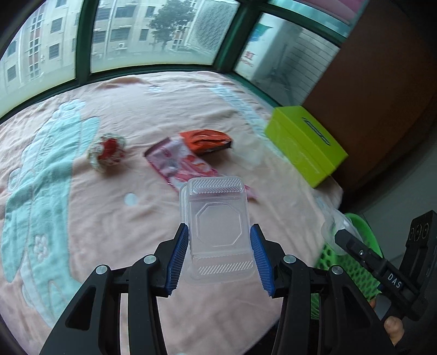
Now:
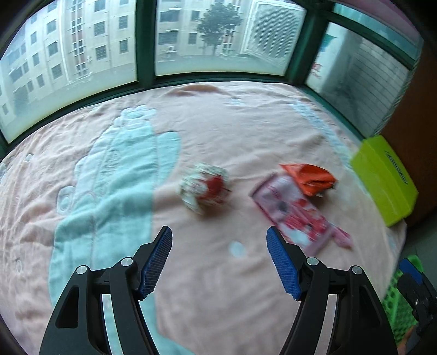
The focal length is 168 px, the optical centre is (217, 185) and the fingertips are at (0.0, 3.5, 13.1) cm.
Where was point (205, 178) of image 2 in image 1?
[102, 141]
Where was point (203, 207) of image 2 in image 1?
[103, 166]
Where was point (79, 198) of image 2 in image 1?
[24, 176]
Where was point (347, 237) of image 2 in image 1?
[249, 190]
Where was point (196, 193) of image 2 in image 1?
[96, 153]
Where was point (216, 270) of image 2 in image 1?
[113, 216]
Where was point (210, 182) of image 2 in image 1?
[106, 143]
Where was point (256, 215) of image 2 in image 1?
[150, 172]
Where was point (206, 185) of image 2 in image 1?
[103, 146]
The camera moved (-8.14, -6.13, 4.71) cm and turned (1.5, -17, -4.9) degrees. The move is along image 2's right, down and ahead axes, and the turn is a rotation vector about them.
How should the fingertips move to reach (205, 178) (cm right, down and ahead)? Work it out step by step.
Match in image 1: (102, 141)
Lens distortion: too large to triangulate
Depth ≈ 18.8 cm
Right of the camera = (x − centre x) × depth / focal length = (205 − 217) × 18.8 / 168 = -1.3 cm
Down from the camera = (y − centre y) × depth / focal length = (178 − 185) × 18.8 / 168 = -0.8 cm
From the fingertips = (right, down, depth) − fingertips = (-1.3, -0.8, 18.8) − (0.0, 3.5, 13.1) = (-1.3, -4.3, 5.7) cm
Would the fingertips close on that exact spot? no
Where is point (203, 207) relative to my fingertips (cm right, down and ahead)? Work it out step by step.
Match in image 1: (103, 166)
Lens distortion: too large to triangulate
Depth ≈ 20.6 cm
Right of the camera = (x − centre x) × depth / focal length = (203 − 217) × 20.6 / 168 = -1.7 cm
Down from the camera = (y − centre y) × depth / focal length = (207 − 185) × 20.6 / 168 = 2.7 cm
From the fingertips = (right, down, depth) − fingertips = (-1.7, 2.7, 20.6) − (0.0, 3.5, 13.1) = (-1.7, -0.8, 7.5) cm
Would the fingertips close on that exact spot? no
